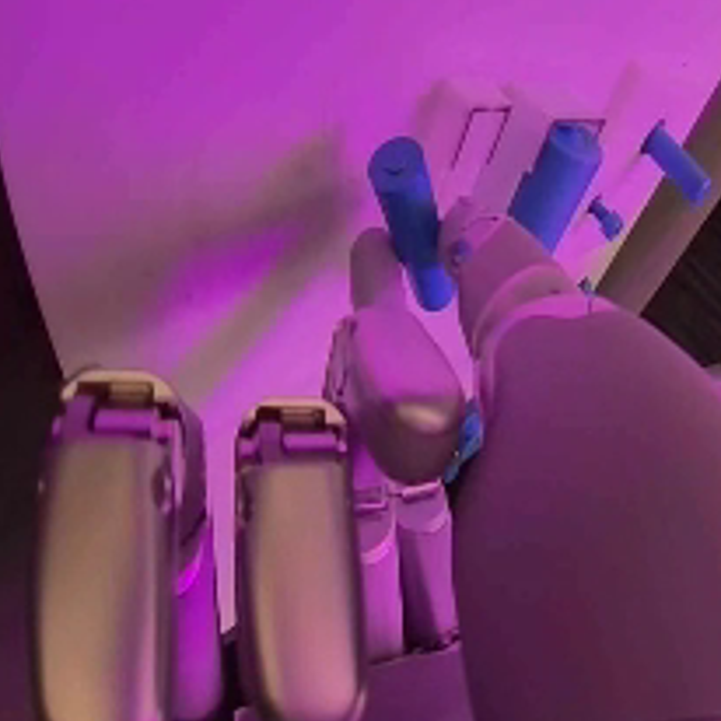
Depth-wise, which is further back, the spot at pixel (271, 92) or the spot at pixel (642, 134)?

The spot at pixel (642, 134) is further.

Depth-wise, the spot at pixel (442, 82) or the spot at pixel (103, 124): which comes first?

The spot at pixel (103, 124), it seems.

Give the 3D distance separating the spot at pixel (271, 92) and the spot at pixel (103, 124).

roughly 3.7 centimeters

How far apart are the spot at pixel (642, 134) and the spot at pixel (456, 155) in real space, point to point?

Approximately 16.3 centimeters.

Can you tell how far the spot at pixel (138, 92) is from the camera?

Approximately 8.5 centimeters.

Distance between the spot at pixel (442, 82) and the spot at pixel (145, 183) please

Just about 8.4 centimeters.

